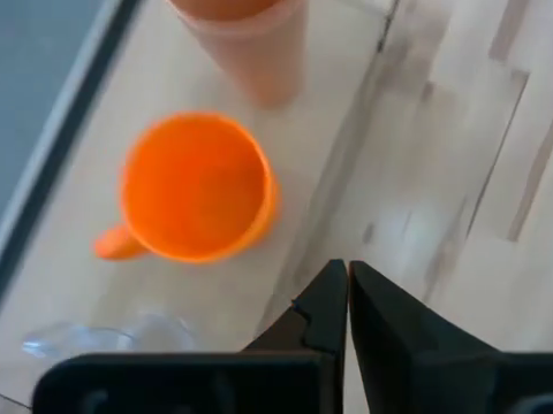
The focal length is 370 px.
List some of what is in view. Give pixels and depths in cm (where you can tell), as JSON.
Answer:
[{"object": "orange mug", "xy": [197, 188], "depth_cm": 28.7}, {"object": "clear glass", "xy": [103, 338]}]

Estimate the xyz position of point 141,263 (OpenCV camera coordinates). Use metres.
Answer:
(-0.106, 0.045, 0.305)

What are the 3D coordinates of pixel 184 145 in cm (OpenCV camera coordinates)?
(-5.7, -3.9, 24.2)

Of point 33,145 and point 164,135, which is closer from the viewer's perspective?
point 164,135

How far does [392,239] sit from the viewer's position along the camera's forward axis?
1.080 feet

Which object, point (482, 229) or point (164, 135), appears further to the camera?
point (482, 229)

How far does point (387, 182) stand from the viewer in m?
0.334

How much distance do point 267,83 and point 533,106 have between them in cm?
25.4

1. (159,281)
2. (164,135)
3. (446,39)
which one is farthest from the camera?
(446,39)

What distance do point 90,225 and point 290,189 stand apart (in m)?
0.163

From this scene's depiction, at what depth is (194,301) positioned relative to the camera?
299 millimetres

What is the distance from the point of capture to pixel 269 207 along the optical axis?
22.6 centimetres

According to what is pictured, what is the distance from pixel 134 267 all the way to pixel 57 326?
76 millimetres

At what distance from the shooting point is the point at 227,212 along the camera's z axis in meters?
0.300

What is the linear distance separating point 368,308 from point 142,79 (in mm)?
299

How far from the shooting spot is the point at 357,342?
8.8cm

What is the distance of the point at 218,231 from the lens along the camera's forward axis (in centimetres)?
29.7

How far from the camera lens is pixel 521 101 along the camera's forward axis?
325 mm
